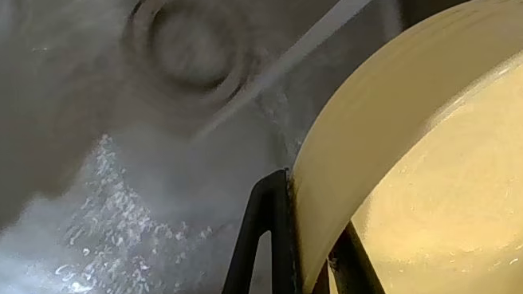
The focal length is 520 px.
what depth is the drain at pixel (186, 37) at
about 47.7 cm

To pick up the drain at pixel (186, 37), how wide is it across?
about 11.8 cm

